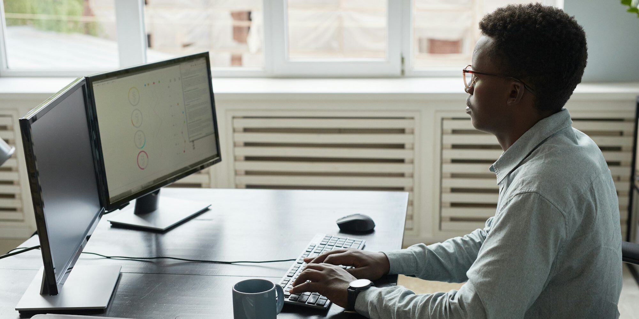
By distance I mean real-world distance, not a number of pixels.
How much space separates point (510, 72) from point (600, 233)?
0.34m

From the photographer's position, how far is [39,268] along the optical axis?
1399 millimetres

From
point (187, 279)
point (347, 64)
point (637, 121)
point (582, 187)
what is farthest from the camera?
point (347, 64)

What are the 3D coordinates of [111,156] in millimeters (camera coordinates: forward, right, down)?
(1477, -530, -9)

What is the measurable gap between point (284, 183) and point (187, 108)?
1.38 meters

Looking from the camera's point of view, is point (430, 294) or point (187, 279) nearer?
point (430, 294)

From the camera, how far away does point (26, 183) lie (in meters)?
3.12

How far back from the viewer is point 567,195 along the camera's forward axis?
100 centimetres

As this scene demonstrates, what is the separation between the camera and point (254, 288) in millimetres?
1060

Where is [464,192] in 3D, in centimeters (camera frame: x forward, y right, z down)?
(298, 74, 17)

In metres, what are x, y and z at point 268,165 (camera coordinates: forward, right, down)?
(3.05, -0.27, 0.03)

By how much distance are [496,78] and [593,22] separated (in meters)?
2.12

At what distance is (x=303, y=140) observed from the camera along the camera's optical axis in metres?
2.99

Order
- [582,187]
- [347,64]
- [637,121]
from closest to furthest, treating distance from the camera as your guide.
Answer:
[582,187] → [637,121] → [347,64]

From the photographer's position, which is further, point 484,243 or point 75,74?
point 75,74

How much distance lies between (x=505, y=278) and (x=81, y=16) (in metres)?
3.06

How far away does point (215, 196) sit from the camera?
1973mm

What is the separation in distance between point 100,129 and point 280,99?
1.53 m

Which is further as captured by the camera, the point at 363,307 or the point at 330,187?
the point at 330,187

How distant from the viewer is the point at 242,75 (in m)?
3.30

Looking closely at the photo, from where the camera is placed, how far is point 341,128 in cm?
300

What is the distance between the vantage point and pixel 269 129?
3051 millimetres

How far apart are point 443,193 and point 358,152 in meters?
0.48
